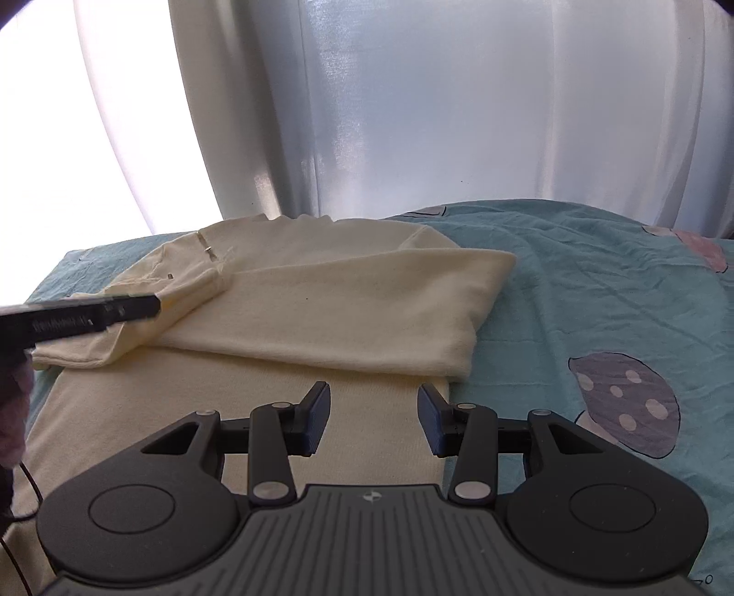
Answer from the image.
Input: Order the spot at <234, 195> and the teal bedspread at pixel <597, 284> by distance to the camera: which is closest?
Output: the teal bedspread at pixel <597, 284>
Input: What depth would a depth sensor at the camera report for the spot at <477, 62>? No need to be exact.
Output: 324 mm
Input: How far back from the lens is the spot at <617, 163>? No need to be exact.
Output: 369 mm
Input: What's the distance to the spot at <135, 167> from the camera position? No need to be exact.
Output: 432 mm
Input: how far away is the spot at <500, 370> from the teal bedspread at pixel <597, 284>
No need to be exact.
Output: 142 mm
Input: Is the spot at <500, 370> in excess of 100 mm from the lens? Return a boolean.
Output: true
